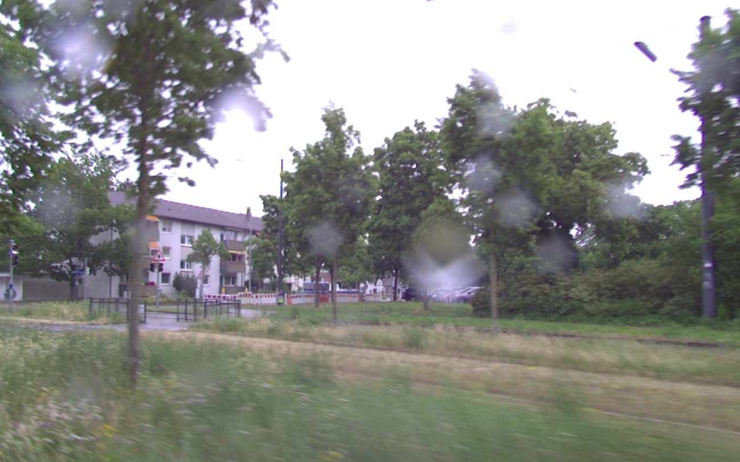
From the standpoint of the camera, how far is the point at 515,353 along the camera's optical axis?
1199 cm

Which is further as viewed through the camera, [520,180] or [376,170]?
[376,170]

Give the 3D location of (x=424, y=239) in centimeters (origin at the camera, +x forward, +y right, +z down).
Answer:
(3050, 291, 48)

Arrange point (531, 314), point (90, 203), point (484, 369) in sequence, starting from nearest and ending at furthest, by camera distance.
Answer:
1. point (484, 369)
2. point (531, 314)
3. point (90, 203)

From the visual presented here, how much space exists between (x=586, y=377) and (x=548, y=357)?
2.15 meters

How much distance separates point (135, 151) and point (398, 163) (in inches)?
877

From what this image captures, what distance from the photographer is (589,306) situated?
939 inches

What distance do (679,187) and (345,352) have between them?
7710 millimetres

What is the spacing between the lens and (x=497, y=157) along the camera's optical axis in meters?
14.4

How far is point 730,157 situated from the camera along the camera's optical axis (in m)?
11.3

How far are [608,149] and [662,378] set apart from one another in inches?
847

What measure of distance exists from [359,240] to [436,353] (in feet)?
19.6

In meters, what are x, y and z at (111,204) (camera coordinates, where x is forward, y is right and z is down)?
(47.98, -22.32, -2.23)

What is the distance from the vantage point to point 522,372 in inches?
397

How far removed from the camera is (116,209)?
157 feet

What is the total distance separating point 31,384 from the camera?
1111 cm

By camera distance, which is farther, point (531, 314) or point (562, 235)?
point (562, 235)

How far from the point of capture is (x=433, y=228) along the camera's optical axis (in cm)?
2582

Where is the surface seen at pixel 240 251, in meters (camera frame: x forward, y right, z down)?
(69.13, -16.02, 2.44)

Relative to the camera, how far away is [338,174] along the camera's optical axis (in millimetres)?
17587

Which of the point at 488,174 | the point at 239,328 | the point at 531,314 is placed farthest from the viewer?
the point at 531,314

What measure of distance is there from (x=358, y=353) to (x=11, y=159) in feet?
28.2

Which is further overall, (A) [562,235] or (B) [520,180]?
(A) [562,235]
